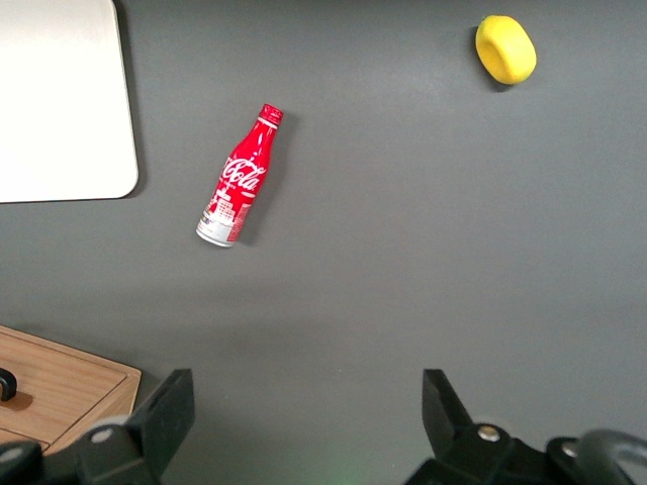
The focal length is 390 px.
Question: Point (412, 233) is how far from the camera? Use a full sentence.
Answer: Point (412, 233) is at a depth of 53.7 cm.

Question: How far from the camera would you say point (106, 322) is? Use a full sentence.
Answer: The estimated depth of point (106, 322) from the camera is 56.9 cm.

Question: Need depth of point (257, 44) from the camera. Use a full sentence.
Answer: The distance from the camera to point (257, 44) is 50.0 cm.

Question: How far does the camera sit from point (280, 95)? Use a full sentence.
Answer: The camera is separated from point (280, 95) by 51.1 cm.

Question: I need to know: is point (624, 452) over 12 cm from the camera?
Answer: Yes.

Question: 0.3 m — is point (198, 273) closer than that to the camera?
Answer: No.

